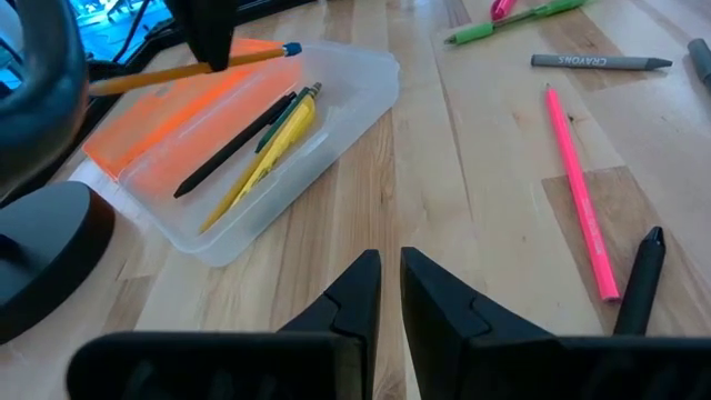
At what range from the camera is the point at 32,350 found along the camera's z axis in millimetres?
243

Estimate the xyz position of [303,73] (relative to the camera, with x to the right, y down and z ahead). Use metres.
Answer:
(-0.055, -0.132, 0.365)

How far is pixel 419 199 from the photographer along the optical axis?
0.233 meters

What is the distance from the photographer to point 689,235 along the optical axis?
0.560ft

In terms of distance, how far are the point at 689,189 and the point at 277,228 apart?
240 millimetres

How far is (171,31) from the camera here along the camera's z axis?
599mm

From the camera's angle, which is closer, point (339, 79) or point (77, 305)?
point (77, 305)

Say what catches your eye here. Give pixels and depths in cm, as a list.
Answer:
- grey crayon [600, 62]: 26.4 cm

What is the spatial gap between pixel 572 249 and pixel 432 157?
0.356 ft

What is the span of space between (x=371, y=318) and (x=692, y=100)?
0.891 ft

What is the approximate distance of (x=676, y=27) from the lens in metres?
0.273

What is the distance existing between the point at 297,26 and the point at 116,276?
398 mm

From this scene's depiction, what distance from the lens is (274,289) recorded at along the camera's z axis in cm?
21.9

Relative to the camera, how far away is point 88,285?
27.1 centimetres

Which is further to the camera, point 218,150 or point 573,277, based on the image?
point 218,150

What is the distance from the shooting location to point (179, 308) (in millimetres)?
231

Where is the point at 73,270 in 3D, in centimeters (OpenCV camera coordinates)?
(-21.4, 5.0, 26.8)

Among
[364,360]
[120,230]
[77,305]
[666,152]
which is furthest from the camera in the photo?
[120,230]
